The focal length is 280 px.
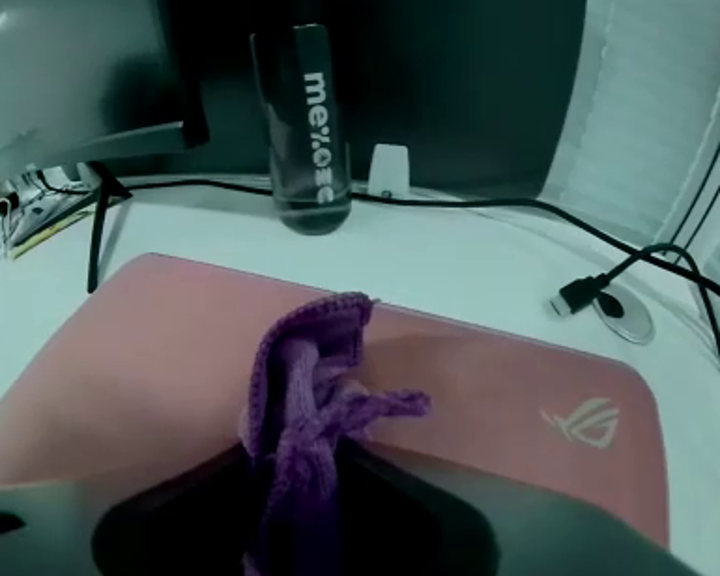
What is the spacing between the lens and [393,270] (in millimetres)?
224

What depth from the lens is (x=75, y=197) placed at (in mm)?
348

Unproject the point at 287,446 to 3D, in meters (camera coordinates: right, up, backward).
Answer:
(-0.022, -0.050, -0.079)

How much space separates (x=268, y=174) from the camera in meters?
0.322

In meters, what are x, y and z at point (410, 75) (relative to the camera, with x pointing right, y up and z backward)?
(0.049, 0.178, -0.215)

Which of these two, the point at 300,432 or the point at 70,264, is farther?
the point at 70,264

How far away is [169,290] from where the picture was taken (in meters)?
0.196

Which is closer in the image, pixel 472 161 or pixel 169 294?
pixel 169 294

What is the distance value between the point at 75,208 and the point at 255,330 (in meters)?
0.396

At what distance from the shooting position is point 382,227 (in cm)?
26.5

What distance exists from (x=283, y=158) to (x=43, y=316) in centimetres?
27.5

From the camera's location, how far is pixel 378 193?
0.969 feet

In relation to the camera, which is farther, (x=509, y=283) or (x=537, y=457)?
(x=509, y=283)

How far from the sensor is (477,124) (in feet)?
0.765

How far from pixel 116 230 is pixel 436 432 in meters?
0.395

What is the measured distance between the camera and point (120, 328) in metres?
0.166

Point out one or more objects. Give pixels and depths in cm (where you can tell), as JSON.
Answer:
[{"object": "purple knitted cloth", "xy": [303, 416], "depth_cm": 8.6}, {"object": "black bottle", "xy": [300, 98], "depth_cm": 17.0}, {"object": "plug", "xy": [582, 292]}]

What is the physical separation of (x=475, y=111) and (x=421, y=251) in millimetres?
133
